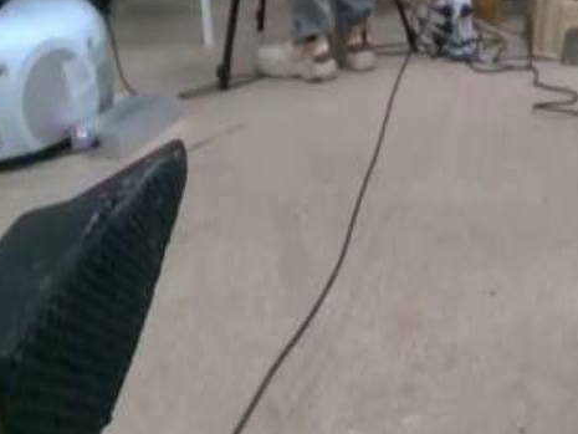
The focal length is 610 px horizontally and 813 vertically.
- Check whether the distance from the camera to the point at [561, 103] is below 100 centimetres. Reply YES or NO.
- NO
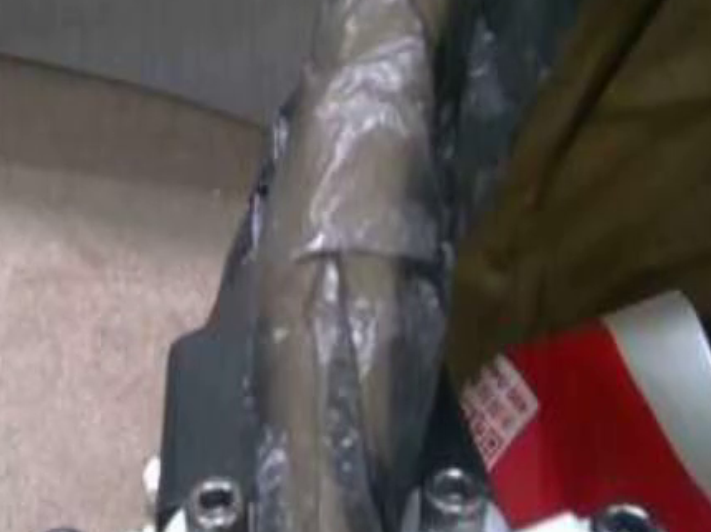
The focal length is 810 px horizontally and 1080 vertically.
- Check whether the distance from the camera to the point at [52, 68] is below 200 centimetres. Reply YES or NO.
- YES
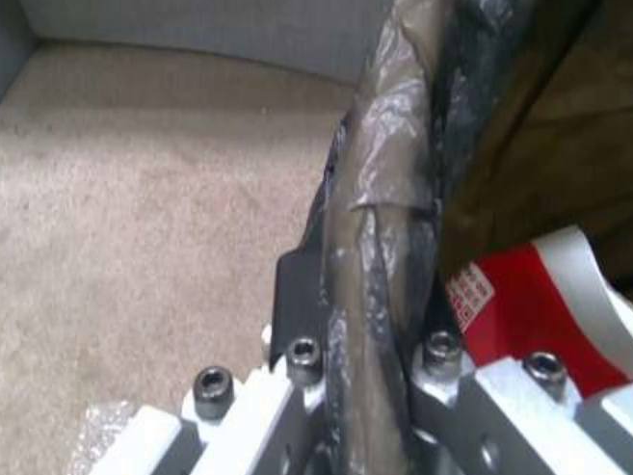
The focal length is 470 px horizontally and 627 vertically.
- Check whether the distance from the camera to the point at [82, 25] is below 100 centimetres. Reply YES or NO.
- YES
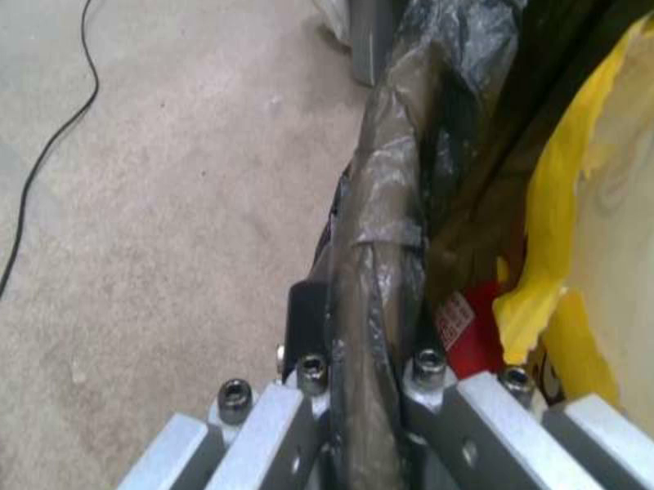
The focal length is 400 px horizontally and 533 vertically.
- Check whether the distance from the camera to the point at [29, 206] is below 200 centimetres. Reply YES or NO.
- YES
